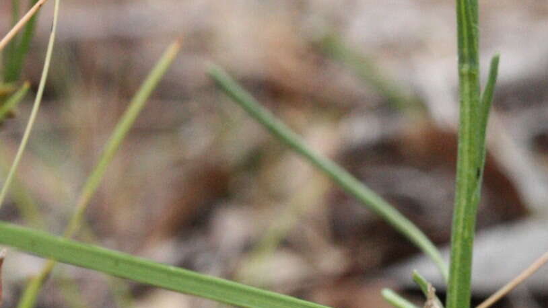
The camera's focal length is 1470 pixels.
the long green grass blade @ column 330, row 167 distance from viewpoint: 26.0 centimeters
